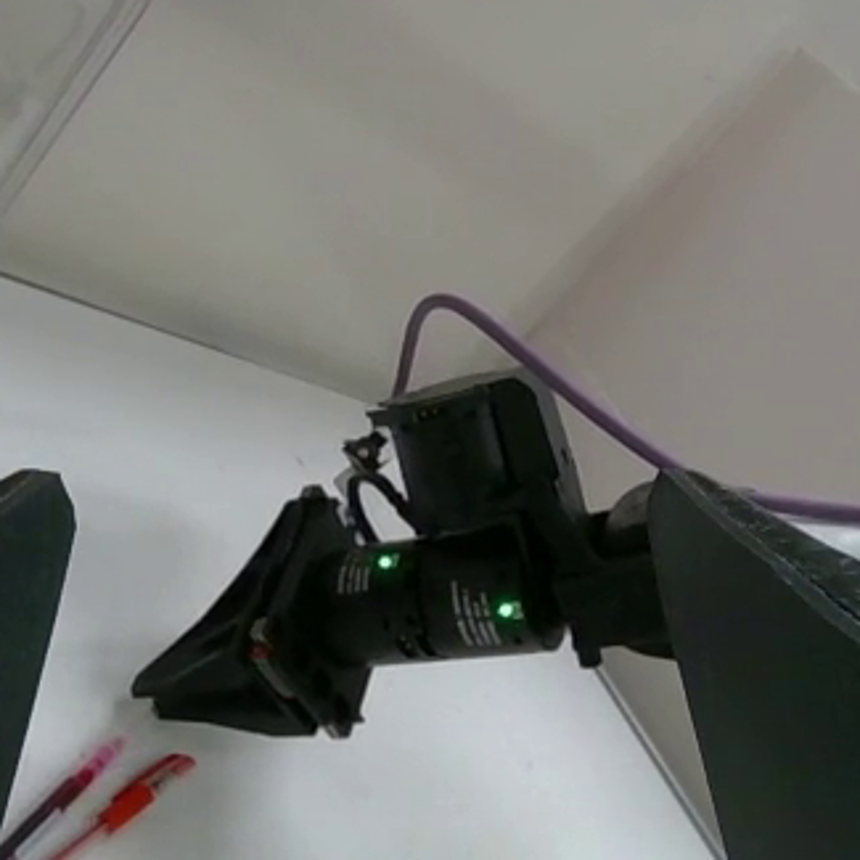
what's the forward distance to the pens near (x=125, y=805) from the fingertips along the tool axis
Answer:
57 mm
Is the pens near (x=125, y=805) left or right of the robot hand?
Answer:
left
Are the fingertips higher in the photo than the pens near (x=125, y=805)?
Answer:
yes
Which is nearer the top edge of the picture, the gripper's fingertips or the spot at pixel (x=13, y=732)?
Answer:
the gripper's fingertips
